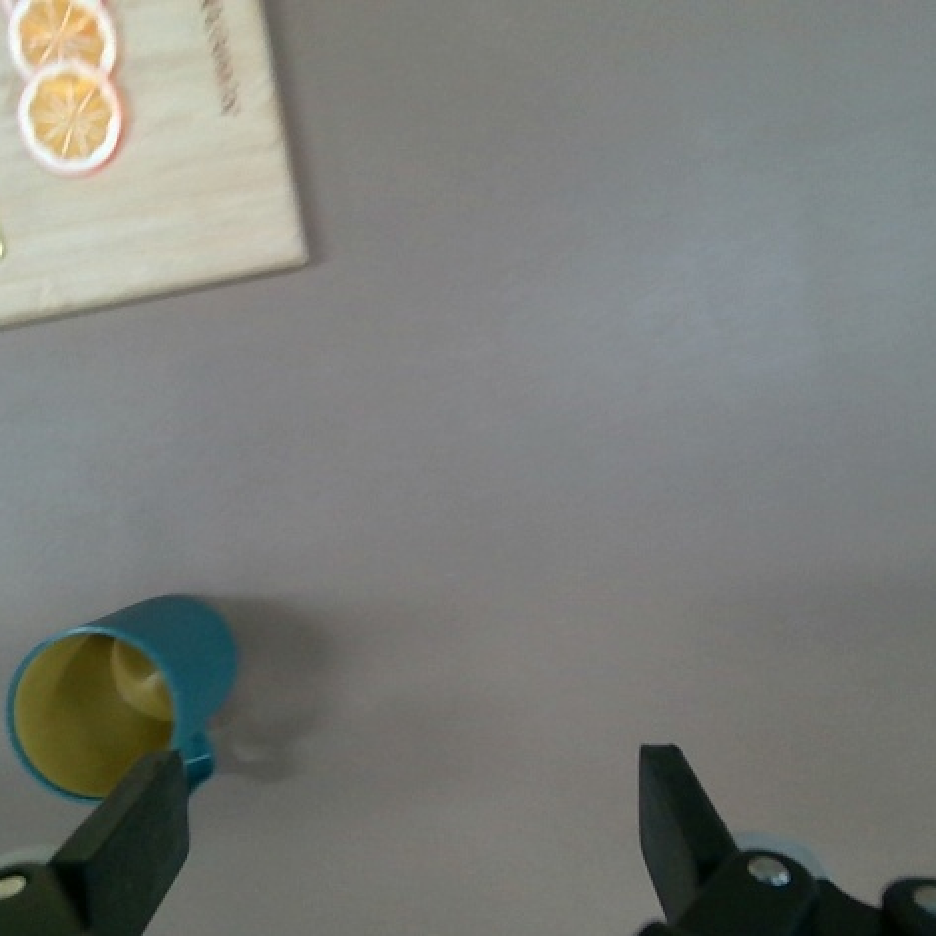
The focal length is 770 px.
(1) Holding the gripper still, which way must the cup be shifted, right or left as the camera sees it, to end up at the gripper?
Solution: Right.
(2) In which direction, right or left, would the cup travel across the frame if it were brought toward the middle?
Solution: Right.
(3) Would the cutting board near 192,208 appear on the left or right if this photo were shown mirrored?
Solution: Right.
